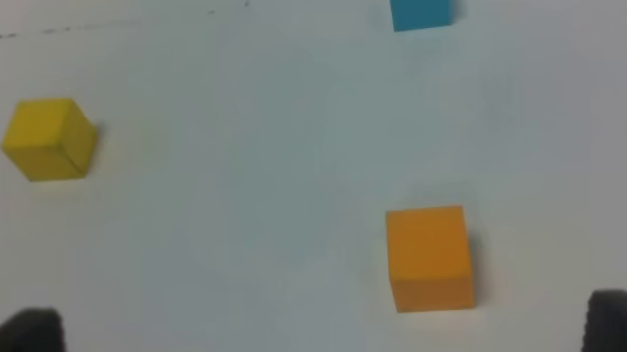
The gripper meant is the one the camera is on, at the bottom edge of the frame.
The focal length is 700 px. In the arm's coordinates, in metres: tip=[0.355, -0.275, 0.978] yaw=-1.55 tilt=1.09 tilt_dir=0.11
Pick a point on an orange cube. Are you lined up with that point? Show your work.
Orange cube: at (427, 257)
Where the gripper would land if lowered vertically: below the picture
Gap right in the picture ≈ 0.029 m
Gap up in the picture ≈ 0.133 m
Picture right, in the arm's axes = (cos(yaw), sin(yaw)) = (cos(-1.55), sin(-1.55)) = (0.021, -1.000)
Picture up, in the arm's axes = (-sin(yaw), cos(yaw)) = (1.000, 0.021)
Move = gap right · picture right + gap up · picture up = 0.029 · (0.021, -1.000) + 0.133 · (1.000, 0.021) = (0.134, -0.026) m
Goal = tip + move = (0.355, -0.275) + (0.134, -0.026) = (0.489, -0.301) m
Distance to move = √(0.134² + (-0.026)²) = 0.136 m
Lined up (within 0.02 m)? 0.136 ≥ 0.02, so no
